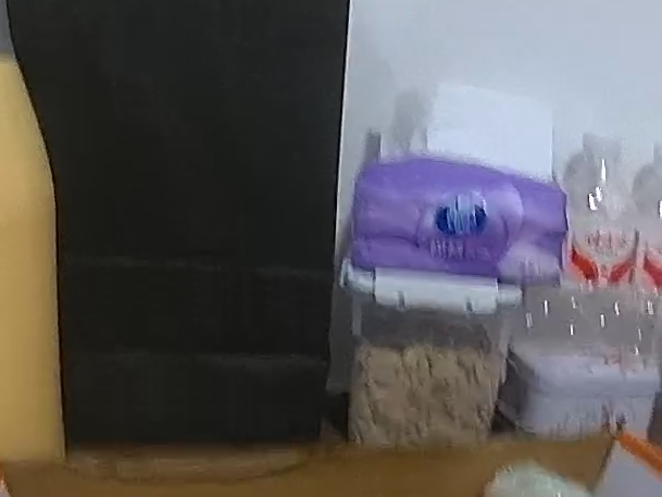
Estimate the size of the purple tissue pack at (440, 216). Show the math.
True span ≈ 13.4 cm
Endpoints: (352, 210), (565, 226)
Span in the image = √((565 - 352)² + (226 - 210)²) = 214 px
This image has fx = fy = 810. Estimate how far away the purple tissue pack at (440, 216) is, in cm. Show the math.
Distance = focal length · true span / span in the image = 810 · 13.4 / 214 = 50.7 cm
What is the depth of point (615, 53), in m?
0.606
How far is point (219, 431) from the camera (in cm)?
54.4
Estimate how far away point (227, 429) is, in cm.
54.4
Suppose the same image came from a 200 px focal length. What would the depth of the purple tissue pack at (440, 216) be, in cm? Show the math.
Distance = focal length · true span / span in the image = 200 · 13.4 / 214 = 12.5 cm
